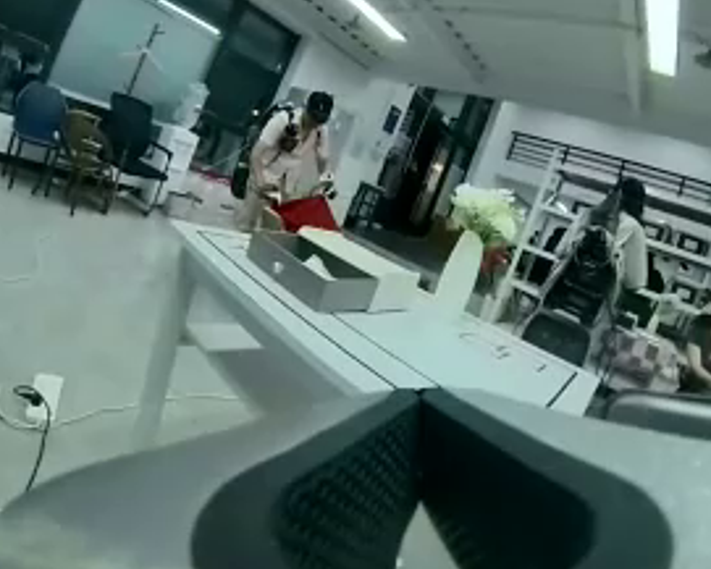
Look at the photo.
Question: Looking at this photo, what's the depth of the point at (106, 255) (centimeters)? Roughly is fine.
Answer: 227

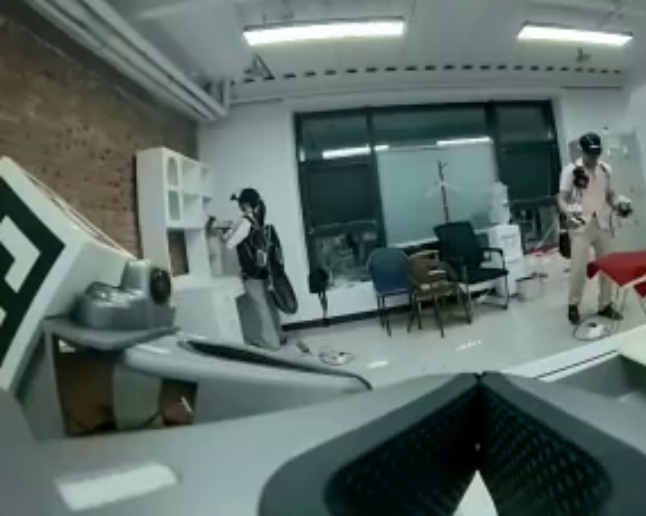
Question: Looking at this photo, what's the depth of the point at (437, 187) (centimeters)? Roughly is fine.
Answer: 377

